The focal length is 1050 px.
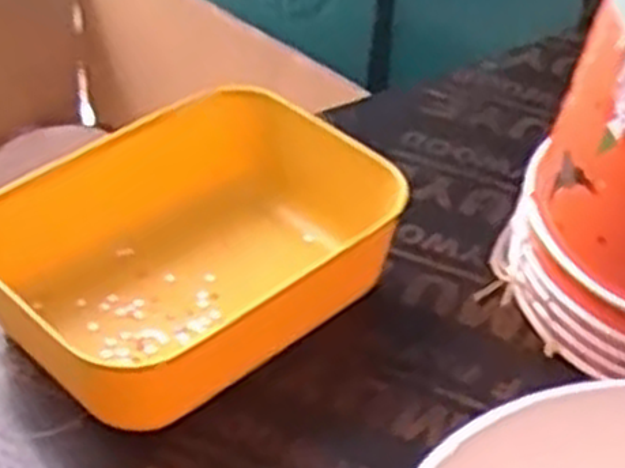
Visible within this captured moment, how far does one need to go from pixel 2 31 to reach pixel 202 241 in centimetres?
72.4

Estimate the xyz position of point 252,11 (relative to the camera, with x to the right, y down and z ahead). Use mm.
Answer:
(-63, -222, 1090)

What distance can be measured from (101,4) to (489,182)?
2.440 feet

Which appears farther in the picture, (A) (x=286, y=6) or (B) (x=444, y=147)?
(A) (x=286, y=6)

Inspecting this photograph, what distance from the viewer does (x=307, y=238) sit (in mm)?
564

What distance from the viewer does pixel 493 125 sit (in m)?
0.653

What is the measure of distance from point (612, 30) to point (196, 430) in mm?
246

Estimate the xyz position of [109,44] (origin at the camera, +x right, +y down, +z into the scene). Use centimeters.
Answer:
(-24.6, -22.5, 127.5)

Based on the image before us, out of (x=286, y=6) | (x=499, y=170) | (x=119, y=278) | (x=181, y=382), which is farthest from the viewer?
(x=286, y=6)

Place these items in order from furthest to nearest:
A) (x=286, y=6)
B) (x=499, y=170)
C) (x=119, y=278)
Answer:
(x=286, y=6), (x=499, y=170), (x=119, y=278)

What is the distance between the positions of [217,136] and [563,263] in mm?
189

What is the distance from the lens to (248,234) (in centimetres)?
56.4

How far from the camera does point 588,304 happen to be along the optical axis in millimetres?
486

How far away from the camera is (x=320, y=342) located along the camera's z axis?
1.669 ft

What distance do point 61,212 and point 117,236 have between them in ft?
0.112

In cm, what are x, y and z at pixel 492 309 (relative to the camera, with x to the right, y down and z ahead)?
(8.8, 3.9, 52.4)

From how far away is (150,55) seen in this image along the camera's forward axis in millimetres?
1295

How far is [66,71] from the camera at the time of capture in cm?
126.9

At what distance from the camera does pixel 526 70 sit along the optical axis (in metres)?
0.708

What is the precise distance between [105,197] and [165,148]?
0.041 meters

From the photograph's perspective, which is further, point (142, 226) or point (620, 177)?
point (142, 226)

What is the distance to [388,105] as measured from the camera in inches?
25.89
